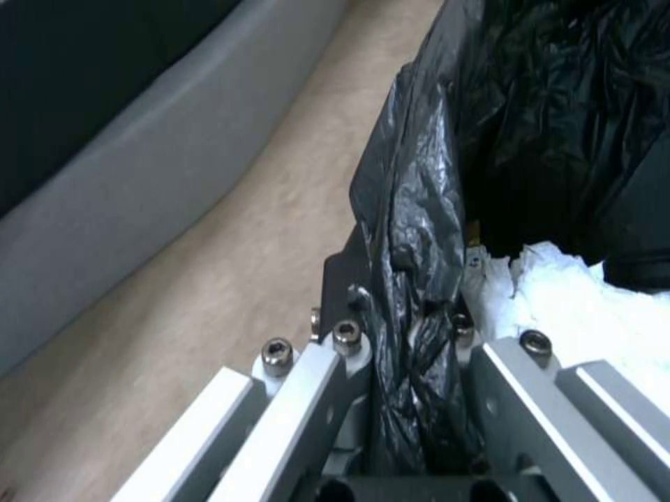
Query: Which one's further back, pixel (x=154, y=349) or pixel (x=339, y=94)? Reply in plain English.
Result: I'd go with pixel (x=339, y=94).
Query: Which one's further back, pixel (x=512, y=315) or pixel (x=261, y=272)? Reply in plain English.
Result: I'd go with pixel (x=261, y=272).
Query: Which one's further back, pixel (x=155, y=30) or pixel (x=261, y=224)? Reply in plain English.
Result: I'd go with pixel (x=261, y=224).
Query: In this image, is pixel (x=237, y=141) over 200 millimeters away from the camera?
Result: yes
Query: Estimate the real-world distance between pixel (x=261, y=224) and pixel (x=237, y=141). Reply in plain English.
Result: Looks like 118 millimeters.
